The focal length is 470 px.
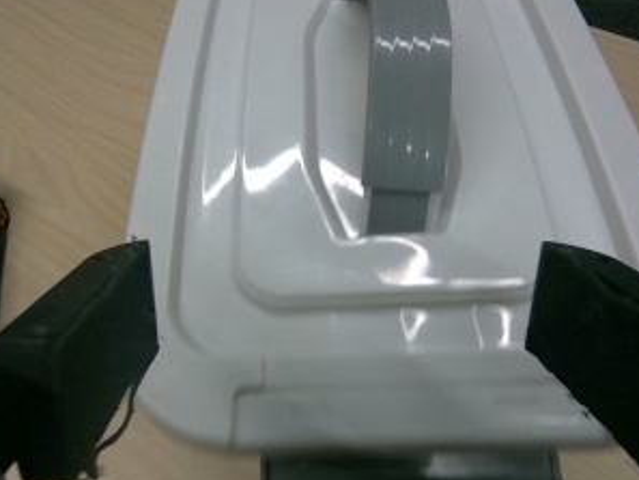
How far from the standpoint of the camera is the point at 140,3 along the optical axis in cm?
43.2

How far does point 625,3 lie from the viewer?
51.68 inches

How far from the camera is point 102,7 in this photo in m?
0.433

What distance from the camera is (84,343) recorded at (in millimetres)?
64

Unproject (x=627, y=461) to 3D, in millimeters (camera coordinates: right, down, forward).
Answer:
(143, 104, 225)

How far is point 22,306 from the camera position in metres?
0.285

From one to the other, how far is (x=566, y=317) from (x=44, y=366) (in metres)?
0.083

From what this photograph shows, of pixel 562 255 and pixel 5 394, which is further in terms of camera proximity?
pixel 562 255

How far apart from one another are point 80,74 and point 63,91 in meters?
0.022

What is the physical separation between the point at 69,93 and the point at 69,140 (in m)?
0.055

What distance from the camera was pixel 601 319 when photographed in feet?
0.252

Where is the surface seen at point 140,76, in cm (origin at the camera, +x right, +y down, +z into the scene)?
(-15.0, -13.7, 38.2)

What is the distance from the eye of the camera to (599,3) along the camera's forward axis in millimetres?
1320

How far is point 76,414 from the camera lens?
0.206 feet

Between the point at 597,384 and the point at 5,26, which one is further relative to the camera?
the point at 5,26

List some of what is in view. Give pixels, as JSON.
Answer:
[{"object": "grey handle", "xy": [405, 93]}]

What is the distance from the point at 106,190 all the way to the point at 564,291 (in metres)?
0.313

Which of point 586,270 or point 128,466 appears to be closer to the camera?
point 586,270
